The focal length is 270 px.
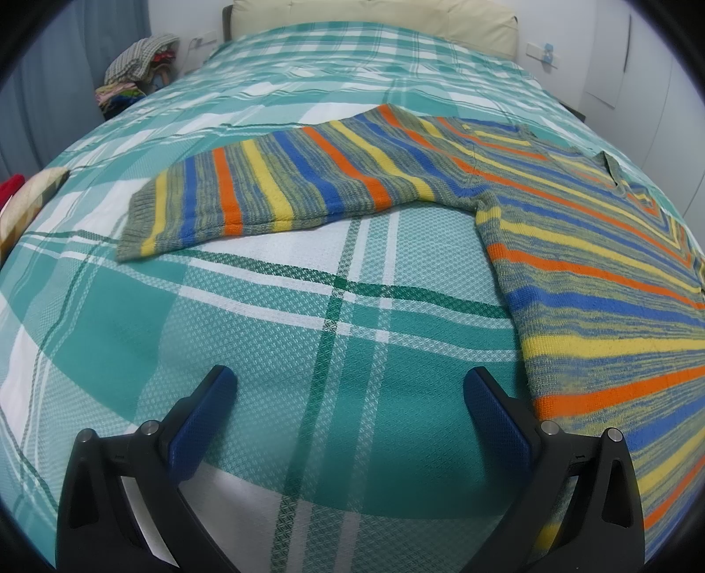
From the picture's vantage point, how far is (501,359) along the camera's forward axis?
10.0 cm

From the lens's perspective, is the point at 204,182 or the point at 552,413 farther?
the point at 204,182

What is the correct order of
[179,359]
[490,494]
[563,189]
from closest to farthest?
[490,494] → [179,359] → [563,189]

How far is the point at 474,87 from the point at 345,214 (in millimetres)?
646

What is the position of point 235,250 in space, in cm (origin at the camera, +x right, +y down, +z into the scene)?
(-5.9, -2.2, 13.2)

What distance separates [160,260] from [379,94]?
334 mm

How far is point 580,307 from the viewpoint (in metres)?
0.106

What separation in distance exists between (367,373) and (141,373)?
97mm

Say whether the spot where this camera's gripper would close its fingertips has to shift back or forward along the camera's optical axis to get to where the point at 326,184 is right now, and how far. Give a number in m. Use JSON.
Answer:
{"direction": "forward", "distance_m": 0.028}

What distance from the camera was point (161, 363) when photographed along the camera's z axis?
0.093 meters

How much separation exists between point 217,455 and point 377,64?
3.307 feet

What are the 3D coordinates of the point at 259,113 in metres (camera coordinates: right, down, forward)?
(-0.105, -0.208, 0.257)

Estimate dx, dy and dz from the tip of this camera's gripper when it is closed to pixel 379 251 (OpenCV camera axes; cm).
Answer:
(1.5, -5.5, 0.4)

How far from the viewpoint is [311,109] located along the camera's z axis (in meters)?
0.254

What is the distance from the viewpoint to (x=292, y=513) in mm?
65

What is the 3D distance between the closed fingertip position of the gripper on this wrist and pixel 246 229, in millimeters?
90

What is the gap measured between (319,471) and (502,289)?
0.375 ft

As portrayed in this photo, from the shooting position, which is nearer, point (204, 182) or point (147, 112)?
point (204, 182)

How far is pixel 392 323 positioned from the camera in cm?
11.0

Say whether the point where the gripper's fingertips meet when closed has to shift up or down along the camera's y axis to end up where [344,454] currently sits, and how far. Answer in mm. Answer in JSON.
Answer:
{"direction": "down", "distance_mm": 19}

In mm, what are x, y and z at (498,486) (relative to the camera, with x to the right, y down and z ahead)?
(54, 71, 69)

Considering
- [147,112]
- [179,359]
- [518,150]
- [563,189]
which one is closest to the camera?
[179,359]

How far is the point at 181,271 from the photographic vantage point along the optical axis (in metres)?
0.122

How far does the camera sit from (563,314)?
10.5 centimetres

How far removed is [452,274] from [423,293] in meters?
0.021

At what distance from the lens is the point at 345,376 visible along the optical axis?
96 millimetres

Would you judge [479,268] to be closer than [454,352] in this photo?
No
